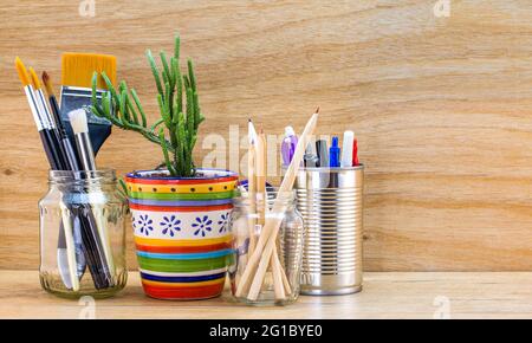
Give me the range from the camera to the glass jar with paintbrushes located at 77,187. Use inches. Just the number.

41.3

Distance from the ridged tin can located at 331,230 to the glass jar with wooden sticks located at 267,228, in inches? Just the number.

2.7

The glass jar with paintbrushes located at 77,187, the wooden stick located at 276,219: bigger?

glass jar with paintbrushes

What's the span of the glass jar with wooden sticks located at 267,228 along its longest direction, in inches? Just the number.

6.6

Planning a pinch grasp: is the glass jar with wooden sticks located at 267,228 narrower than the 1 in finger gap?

No.

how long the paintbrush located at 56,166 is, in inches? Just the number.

7.9

